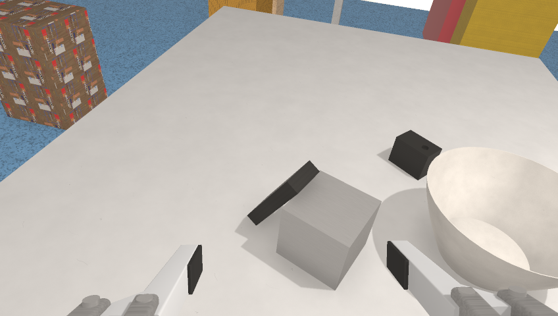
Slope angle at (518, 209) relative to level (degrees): 63
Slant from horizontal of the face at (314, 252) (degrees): 90
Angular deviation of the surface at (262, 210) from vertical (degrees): 0
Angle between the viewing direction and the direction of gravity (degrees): 51
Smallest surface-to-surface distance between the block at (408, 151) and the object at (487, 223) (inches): 2.5
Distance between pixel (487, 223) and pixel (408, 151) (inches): 6.7
